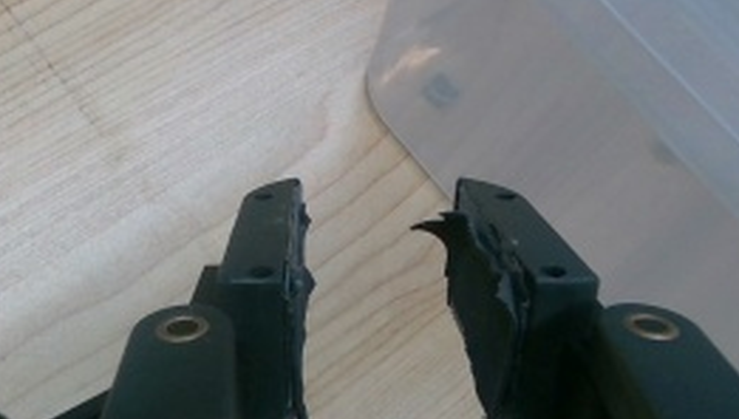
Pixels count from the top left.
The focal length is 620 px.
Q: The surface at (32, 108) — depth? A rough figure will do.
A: approximately 19 centimetres
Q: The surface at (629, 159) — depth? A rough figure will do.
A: approximately 14 centimetres
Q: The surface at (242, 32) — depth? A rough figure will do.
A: approximately 22 centimetres
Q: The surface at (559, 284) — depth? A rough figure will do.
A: approximately 8 centimetres
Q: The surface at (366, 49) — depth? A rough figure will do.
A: approximately 23 centimetres
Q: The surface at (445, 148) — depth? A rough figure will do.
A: approximately 20 centimetres
